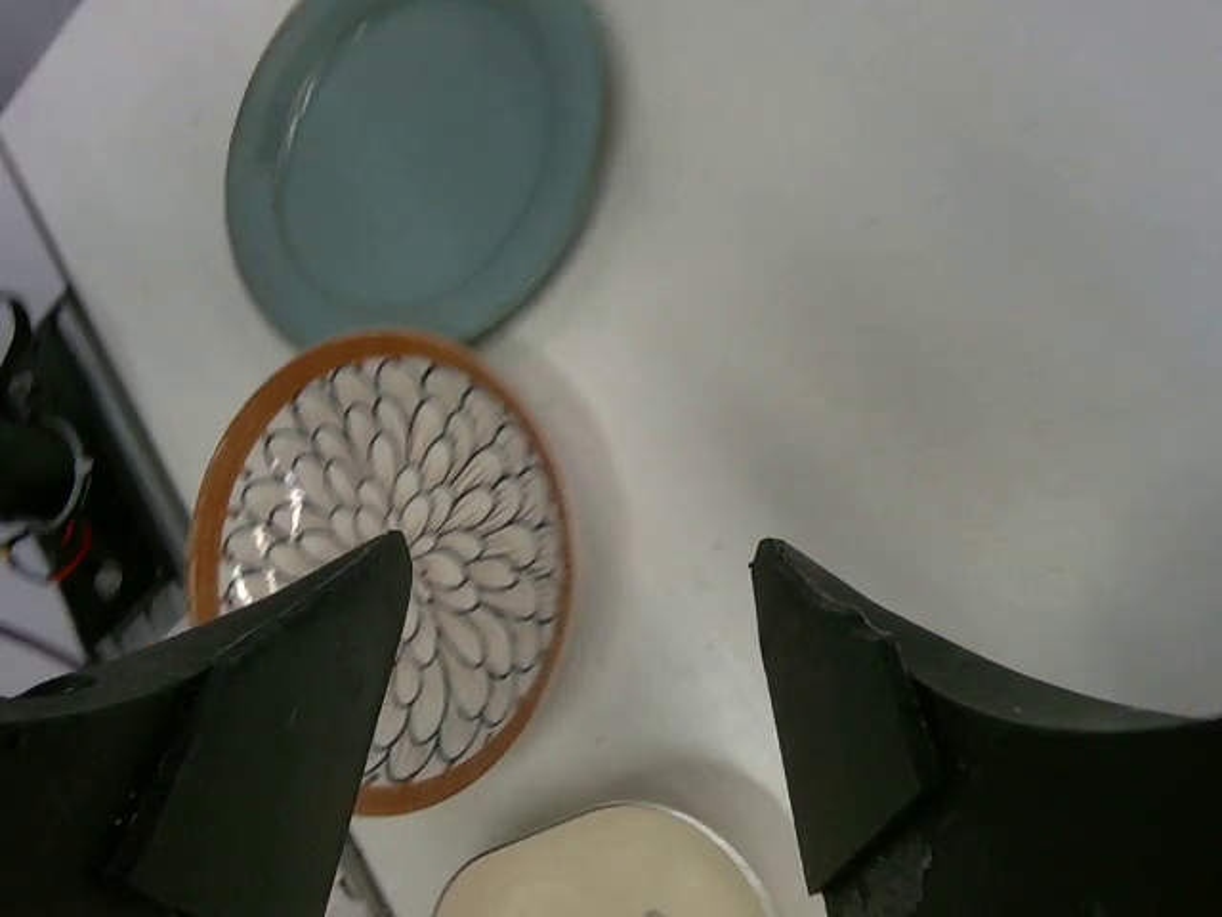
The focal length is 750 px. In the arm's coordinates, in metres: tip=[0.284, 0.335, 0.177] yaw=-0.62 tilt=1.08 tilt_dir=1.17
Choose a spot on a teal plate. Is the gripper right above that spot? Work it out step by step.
Teal plate: pixel (411, 163)
Spot straight below the gripper: (747, 569)
Error right in the picture: about -0.159 m
Error up in the picture: about 0.197 m
Picture right, in the arm's axes = (cos(yaw), sin(yaw)) = (cos(-0.62), sin(-0.62)) = (0.814, -0.581)
Picture up, in the arm's axes = (-sin(yaw), cos(yaw)) = (0.581, 0.814)
Move = error right * picture right + error up * picture up = -0.159 * (0.814, -0.581) + 0.197 * (0.581, 0.814) = (-0.015, 0.253) m
Goal = tip + move = (0.284, 0.335) + (-0.015, 0.253) = (0.269, 0.588) m
Distance to move = sqrt((-0.015)^2 + 0.253^2) = 0.253 m
Lined up (within 0.02 m)? 0.253 >= 0.02, so no
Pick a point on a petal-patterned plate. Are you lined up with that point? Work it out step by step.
Petal-patterned plate: pixel (459, 516)
Spot straight below the gripper: (747, 569)
Error right in the picture: about -0.128 m
Error up in the picture: about 0.023 m
Picture right, in the arm's axes = (cos(yaw), sin(yaw)) = (cos(-0.62), sin(-0.62)) = (0.814, -0.581)
Picture up, in the arm's axes = (-sin(yaw), cos(yaw)) = (0.581, 0.814)
Move = error right * picture right + error up * picture up = -0.128 * (0.814, -0.581) + 0.023 * (0.581, 0.814) = (-0.091, 0.093) m
Goal = tip + move = (0.284, 0.335) + (-0.091, 0.093) = (0.193, 0.428) m
Distance to move = sqrt((-0.091)^2 + 0.093^2) = 0.130 m
Lined up (within 0.02 m)? 0.130 >= 0.02, so no
